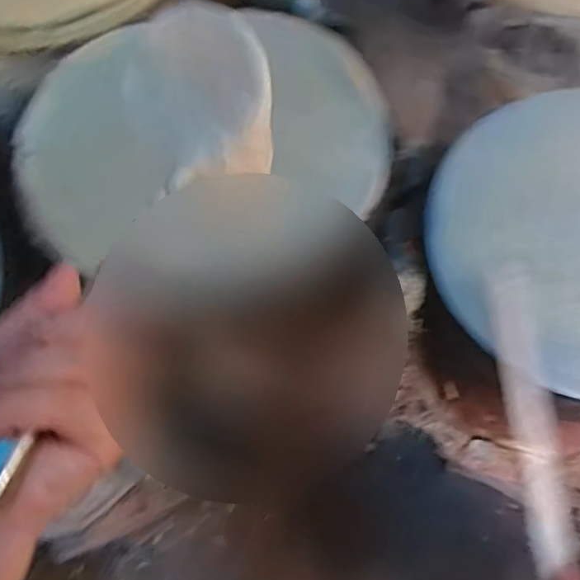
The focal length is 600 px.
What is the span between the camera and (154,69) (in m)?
0.416

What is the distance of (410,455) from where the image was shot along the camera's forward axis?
4.370 ft

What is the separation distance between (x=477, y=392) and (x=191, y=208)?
46.7 centimetres

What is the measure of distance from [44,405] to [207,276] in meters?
0.181

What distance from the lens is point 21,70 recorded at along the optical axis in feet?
2.697

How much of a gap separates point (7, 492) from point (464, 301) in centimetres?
42.9

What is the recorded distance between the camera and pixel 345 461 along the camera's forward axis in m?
1.335

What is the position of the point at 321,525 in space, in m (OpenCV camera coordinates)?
(0.082, 0.538, 1.321)

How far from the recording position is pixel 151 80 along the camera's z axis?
417mm

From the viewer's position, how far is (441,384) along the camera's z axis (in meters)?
0.769

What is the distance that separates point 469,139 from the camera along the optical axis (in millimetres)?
659

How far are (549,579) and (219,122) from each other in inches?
16.55

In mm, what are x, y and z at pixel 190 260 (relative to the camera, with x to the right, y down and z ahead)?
(-59, -17, 413)

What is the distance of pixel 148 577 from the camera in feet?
4.255

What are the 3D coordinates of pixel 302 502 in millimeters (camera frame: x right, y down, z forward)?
(40, 482, 1320)

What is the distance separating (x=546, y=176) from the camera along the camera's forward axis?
0.622 meters
